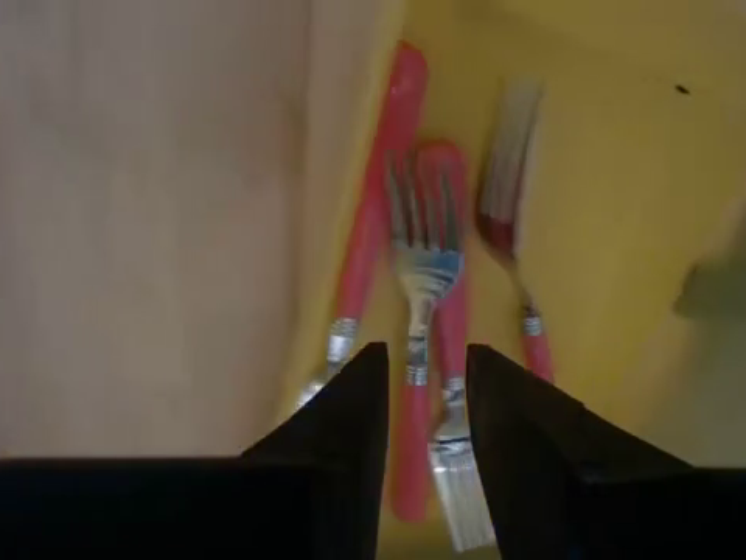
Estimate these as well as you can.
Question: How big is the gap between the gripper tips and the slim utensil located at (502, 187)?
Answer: 4.2 in

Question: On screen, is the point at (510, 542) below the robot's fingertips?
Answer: yes

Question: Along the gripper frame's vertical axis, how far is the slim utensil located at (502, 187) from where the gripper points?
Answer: 1.0 in up

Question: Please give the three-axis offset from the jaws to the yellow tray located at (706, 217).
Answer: 5.1 in right, 0.3 in up, 4.9 in forward

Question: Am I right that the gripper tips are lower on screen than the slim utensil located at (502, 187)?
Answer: yes

